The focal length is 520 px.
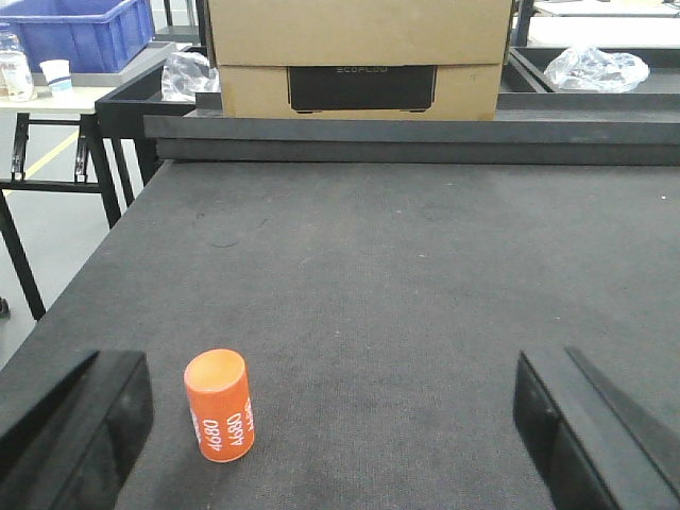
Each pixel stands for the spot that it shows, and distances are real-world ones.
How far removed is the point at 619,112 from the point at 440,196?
0.553m

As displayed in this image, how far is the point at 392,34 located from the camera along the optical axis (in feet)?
2.681

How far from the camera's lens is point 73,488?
7.8cm

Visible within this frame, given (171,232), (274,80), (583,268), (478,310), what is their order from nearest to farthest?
(478,310) < (583,268) < (171,232) < (274,80)

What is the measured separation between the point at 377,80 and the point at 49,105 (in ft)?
3.095

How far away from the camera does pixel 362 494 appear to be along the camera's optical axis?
39.4 centimetres

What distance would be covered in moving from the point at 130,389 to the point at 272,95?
2.679 feet

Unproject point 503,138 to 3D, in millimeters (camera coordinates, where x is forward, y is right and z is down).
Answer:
(866, 286, -156)

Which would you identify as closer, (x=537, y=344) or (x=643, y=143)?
(x=537, y=344)

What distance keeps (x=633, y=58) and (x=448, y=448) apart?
1.508 m

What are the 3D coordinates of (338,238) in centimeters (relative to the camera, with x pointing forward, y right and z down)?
(70.0, 1.3, 0.6)

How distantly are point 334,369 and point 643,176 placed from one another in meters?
0.641

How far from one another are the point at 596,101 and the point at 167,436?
1.045 meters

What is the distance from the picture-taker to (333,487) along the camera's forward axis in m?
0.399

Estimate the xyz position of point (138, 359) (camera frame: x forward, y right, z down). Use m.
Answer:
(0.106, -0.038, 0.025)

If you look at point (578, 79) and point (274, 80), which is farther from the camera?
point (578, 79)

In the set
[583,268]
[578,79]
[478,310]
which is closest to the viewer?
[478,310]

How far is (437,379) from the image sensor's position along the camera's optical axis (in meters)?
0.490

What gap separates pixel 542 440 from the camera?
0.308 feet

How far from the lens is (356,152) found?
0.894m

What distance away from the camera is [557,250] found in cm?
67.3

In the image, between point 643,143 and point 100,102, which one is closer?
point 643,143

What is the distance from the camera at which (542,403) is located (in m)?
0.093
